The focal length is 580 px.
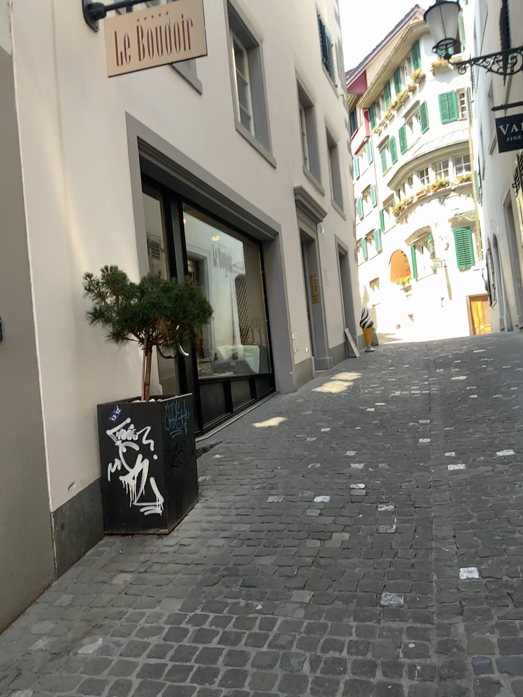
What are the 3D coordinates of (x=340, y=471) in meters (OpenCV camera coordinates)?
(0.55, 0.87, 4.08)

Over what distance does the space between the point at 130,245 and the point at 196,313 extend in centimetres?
90

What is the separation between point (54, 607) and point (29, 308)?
140cm

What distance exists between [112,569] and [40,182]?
2049 mm

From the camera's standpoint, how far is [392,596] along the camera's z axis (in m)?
2.38

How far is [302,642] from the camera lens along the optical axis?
213cm

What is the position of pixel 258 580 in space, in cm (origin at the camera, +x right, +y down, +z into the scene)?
(-2, 106, 264)

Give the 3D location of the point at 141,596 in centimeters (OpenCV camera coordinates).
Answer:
(-54, 112, 261)

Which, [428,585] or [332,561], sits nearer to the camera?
[428,585]

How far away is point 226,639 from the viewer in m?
2.20

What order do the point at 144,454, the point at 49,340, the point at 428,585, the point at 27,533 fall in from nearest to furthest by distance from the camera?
the point at 428,585
the point at 27,533
the point at 49,340
the point at 144,454

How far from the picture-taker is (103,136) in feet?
12.9

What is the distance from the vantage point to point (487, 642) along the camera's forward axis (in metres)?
2.01

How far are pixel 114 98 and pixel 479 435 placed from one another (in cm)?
364

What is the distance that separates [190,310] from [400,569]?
1835mm

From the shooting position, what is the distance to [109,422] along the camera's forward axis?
3430 millimetres

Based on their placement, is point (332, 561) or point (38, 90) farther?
point (38, 90)

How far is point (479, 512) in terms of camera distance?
309cm

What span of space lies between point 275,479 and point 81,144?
8.33 ft

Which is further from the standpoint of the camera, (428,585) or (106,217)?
(106,217)

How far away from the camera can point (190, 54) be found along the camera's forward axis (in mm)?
3854

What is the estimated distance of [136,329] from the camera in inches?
137

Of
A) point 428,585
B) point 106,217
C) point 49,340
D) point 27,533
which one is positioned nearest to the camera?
point 428,585
